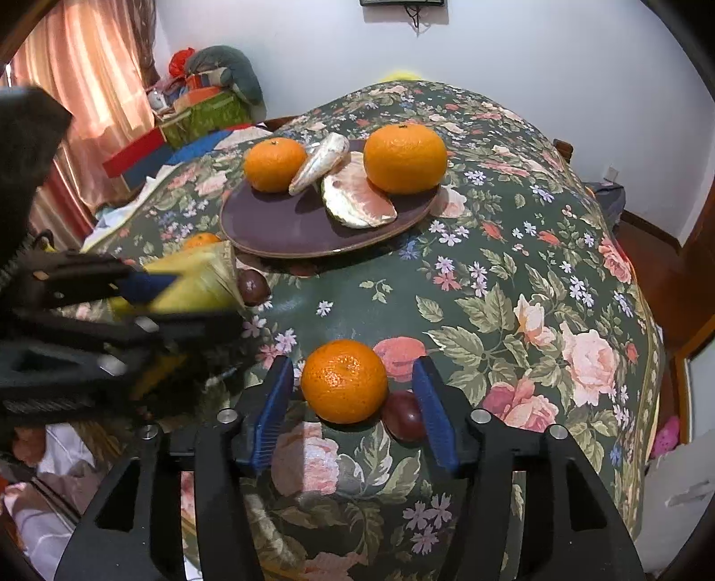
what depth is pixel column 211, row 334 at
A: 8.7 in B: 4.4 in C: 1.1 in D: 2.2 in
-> B
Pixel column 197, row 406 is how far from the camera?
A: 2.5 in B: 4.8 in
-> B
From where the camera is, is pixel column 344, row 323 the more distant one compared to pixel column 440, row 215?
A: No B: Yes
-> A
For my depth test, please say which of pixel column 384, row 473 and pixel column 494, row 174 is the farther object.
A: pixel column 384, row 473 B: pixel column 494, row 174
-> B
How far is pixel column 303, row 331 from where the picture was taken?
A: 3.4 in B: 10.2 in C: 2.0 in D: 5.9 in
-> D
